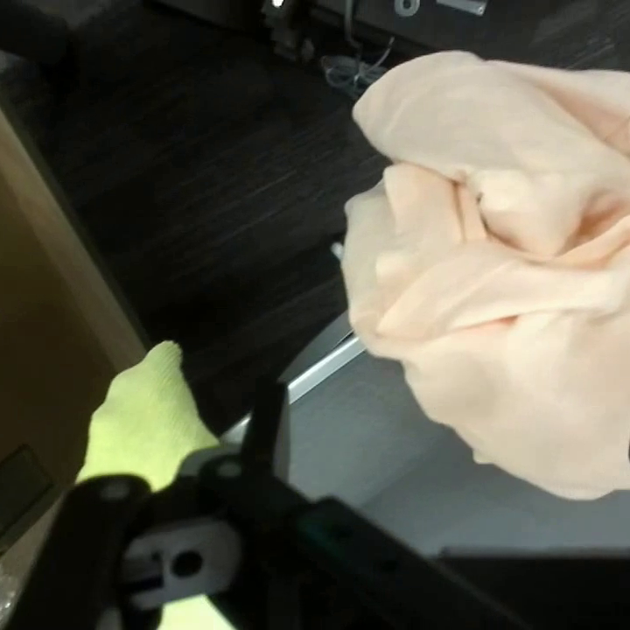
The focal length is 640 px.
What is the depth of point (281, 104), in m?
1.268
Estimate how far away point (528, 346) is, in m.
0.213
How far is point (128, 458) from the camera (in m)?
0.255
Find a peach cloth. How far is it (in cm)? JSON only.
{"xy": [584, 288], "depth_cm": 20.9}
